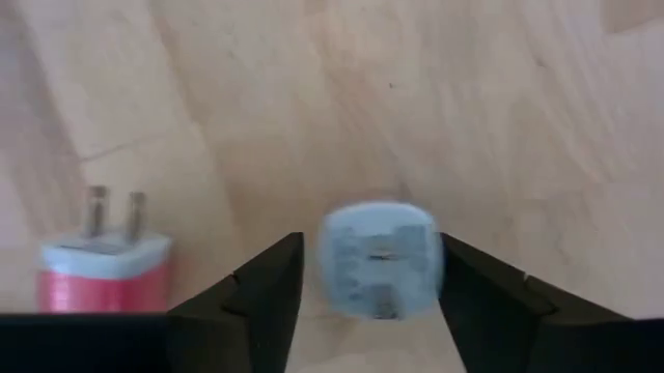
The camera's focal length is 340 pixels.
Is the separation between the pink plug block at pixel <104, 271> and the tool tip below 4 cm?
no
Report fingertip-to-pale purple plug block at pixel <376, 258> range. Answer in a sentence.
The distance separating the pale purple plug block at pixel <376, 258> from the fingertips is 2.2 cm.
